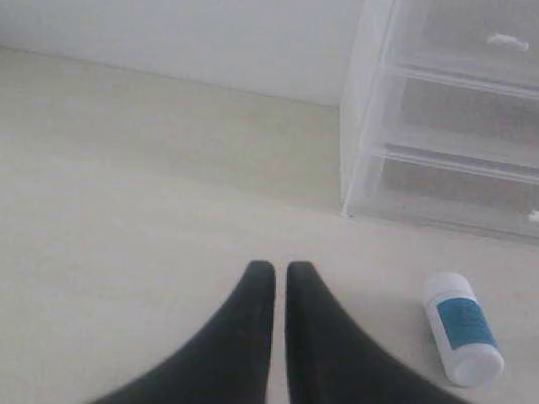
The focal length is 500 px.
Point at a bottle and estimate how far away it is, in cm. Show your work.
Pixel: (462, 328)
Edge pixels: (437, 274), (481, 385)
Size in the image = √((481 − 437)² + (385 − 274)²) = 119 px
Real size ≈ 7.9 cm
Depth = focal length × real size ÷ size in the image = 500 × 7.9 ÷ 119 = 33.2 cm
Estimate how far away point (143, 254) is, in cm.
38.9
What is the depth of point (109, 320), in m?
0.332
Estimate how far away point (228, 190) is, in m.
0.479
